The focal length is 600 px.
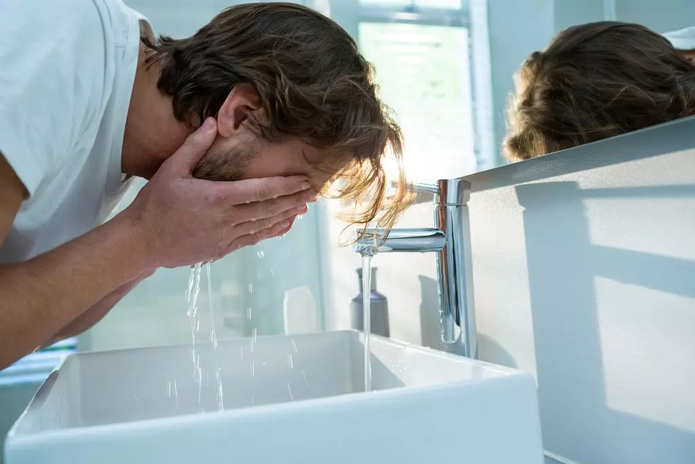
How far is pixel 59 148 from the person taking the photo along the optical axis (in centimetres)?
63

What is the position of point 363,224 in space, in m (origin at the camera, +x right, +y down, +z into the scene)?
(0.03, -0.01, 1.03)

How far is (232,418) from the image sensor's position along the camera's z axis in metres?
0.46

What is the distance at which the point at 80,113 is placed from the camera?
25.9 inches

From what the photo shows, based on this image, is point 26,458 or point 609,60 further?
point 609,60

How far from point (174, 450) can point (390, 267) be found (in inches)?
36.1

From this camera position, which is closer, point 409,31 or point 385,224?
point 385,224

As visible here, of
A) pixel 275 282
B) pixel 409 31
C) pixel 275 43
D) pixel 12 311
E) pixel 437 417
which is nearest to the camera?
pixel 437 417

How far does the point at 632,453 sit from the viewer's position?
2.29 ft

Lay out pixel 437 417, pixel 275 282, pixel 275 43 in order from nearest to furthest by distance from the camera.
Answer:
pixel 437 417 < pixel 275 43 < pixel 275 282

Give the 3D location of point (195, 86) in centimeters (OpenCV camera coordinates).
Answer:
(-21, -20, 81)

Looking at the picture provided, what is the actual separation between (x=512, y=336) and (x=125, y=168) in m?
0.63

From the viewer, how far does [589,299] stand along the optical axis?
0.75 meters

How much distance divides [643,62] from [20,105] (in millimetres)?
650

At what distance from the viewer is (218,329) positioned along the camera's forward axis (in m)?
1.67

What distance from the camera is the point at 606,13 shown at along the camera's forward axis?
2.34 ft

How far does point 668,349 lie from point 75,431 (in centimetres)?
58

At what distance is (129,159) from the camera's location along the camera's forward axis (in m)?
0.89

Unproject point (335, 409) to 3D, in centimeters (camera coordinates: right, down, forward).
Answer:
(-1, 14, 48)

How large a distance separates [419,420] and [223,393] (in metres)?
0.51

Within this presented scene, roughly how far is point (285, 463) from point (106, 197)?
613mm

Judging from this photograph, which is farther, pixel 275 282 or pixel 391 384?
pixel 275 282

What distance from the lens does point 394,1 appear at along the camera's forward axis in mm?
1260
